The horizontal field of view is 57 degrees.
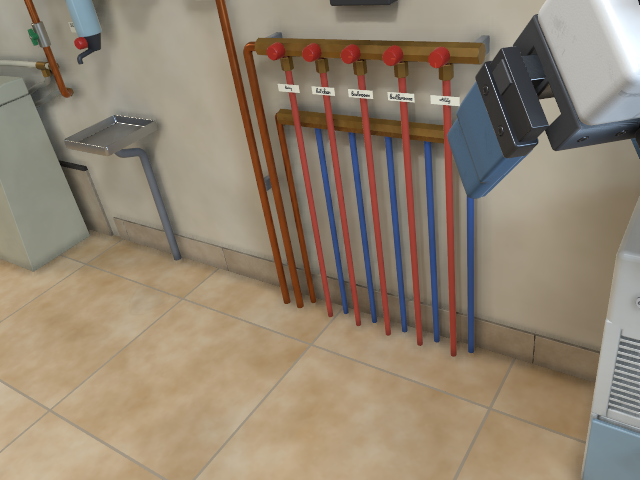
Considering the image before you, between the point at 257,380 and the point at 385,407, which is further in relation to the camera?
the point at 257,380

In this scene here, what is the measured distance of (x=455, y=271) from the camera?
1443 mm

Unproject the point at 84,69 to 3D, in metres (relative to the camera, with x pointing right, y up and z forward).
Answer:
(-0.742, 0.537, 1.846)

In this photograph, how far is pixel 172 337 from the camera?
1.736 metres

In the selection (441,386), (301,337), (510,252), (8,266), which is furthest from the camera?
(8,266)

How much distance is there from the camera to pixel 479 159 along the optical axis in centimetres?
27.1

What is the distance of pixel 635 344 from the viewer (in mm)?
947

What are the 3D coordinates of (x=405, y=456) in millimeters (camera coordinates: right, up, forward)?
(187, -475, 1284)

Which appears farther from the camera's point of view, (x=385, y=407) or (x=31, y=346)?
(x=31, y=346)

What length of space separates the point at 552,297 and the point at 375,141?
53.8cm

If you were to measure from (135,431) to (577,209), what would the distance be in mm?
1147

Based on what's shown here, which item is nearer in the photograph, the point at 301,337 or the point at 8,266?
the point at 301,337

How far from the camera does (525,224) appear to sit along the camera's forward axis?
1.265 meters

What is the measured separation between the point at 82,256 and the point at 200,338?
769mm

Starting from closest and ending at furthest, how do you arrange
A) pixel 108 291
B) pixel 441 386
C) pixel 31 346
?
1. pixel 441 386
2. pixel 31 346
3. pixel 108 291

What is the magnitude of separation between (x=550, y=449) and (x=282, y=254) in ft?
2.969

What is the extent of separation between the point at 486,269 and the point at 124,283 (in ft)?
4.064

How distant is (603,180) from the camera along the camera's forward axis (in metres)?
1.120

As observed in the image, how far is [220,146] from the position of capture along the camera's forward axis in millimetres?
1681

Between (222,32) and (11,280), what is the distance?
4.259 feet

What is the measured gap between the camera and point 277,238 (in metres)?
1.759

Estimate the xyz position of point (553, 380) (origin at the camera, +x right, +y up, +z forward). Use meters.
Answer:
(0.558, -0.336, 1.400)

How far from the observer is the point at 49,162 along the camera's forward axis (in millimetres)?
2127
